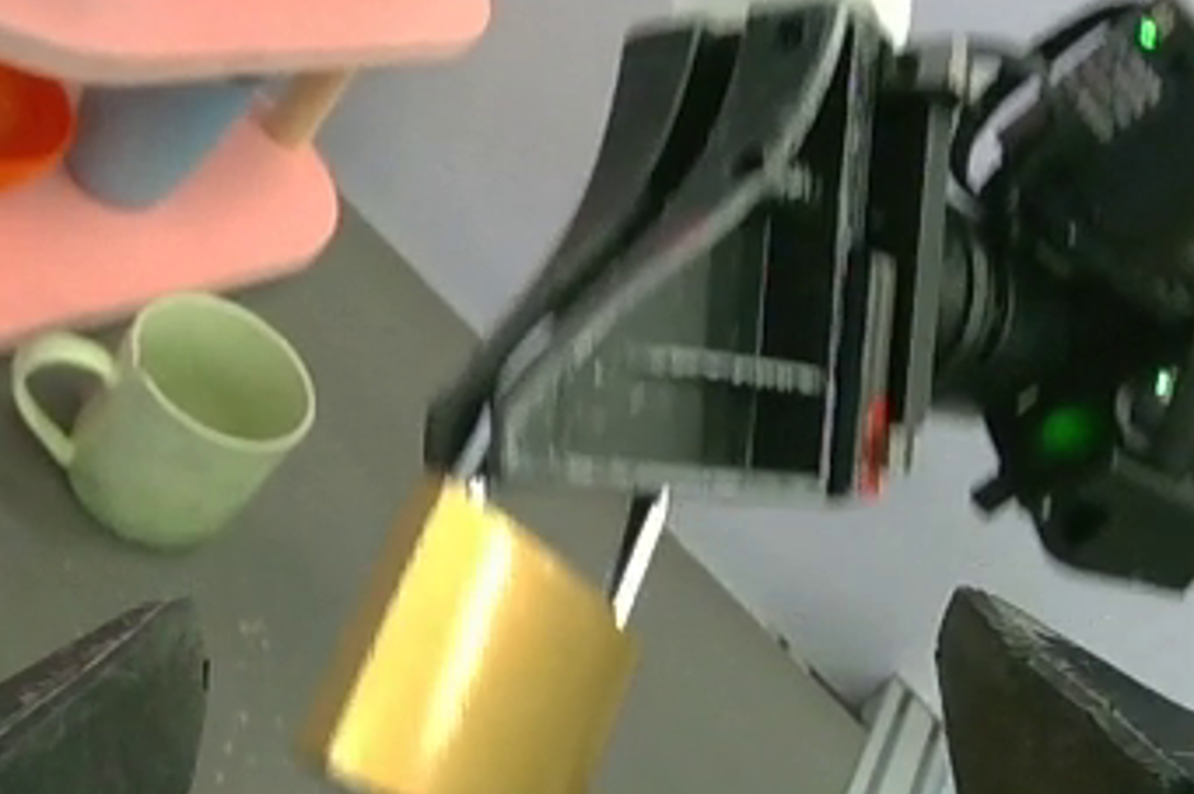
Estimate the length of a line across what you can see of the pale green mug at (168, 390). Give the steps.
Physical span ≈ 11.4 cm
Opposite edges: (70, 489), (248, 311)
Span in the image = sqrt((248 - 70)^2 + (489 - 311)^2) = 252 px
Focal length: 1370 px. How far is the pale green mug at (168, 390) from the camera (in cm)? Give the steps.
Distance from the camera = focal length * physical span / span in the image = 1370 * 11.4 / 252 = 62.0 cm
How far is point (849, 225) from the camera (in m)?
0.274
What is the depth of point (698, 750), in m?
0.792
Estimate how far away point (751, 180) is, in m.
0.259
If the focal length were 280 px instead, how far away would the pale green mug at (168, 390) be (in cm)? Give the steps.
Distance from the camera = focal length * physical span / span in the image = 280 * 11.4 / 252 = 12.7 cm
